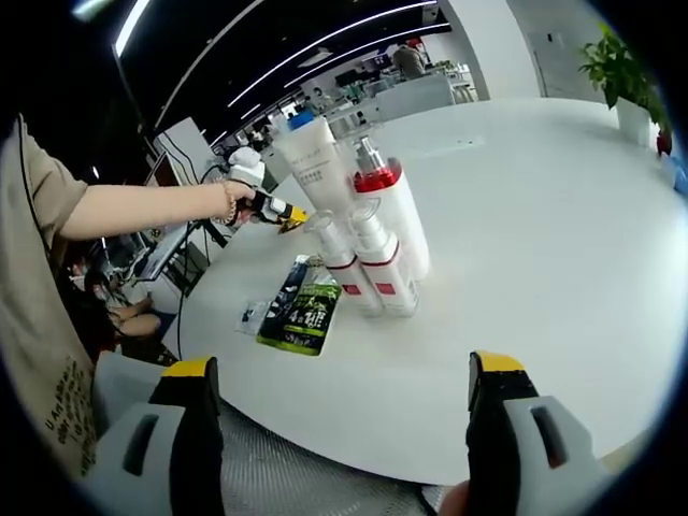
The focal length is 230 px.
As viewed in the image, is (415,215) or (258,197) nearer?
(415,215)

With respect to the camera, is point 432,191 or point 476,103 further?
point 476,103

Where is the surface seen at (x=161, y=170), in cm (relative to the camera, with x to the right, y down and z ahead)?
(-58.5, -27.9, 51.7)

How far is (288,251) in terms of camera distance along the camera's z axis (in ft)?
1.38

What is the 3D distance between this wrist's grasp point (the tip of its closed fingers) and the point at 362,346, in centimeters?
8.7

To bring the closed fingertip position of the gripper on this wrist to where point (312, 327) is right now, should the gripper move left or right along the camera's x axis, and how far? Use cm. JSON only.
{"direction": "left", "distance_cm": 4.7}

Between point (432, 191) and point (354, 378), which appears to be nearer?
point (354, 378)

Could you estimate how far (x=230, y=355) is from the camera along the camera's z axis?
281mm

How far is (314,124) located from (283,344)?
0.24m

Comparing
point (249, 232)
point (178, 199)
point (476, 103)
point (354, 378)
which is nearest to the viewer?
point (354, 378)

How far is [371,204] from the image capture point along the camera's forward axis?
6.02 inches

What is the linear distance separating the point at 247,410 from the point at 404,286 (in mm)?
224

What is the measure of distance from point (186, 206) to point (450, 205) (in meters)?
0.39

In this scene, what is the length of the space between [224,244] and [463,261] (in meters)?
0.83

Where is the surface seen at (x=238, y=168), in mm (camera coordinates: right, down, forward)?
(-187, -158, 352)

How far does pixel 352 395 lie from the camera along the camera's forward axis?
0.575 feet

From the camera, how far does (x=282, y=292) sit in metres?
0.33

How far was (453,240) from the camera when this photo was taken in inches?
9.89

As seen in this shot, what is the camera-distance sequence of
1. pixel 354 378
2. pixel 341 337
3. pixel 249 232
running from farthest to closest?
pixel 249 232 > pixel 341 337 > pixel 354 378

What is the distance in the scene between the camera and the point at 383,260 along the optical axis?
0.534 feet

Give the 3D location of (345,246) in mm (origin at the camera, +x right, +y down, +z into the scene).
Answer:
(2, -8, 175)

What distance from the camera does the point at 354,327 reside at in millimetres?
231

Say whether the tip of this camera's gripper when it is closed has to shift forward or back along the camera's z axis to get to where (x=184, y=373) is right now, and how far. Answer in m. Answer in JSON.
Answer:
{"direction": "back", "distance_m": 0.057}

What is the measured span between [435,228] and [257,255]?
367 millimetres

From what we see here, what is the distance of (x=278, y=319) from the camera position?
0.940ft

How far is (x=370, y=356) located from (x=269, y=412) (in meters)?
0.13

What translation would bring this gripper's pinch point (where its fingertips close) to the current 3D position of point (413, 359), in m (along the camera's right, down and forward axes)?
(0.050, 0.034, 0.048)
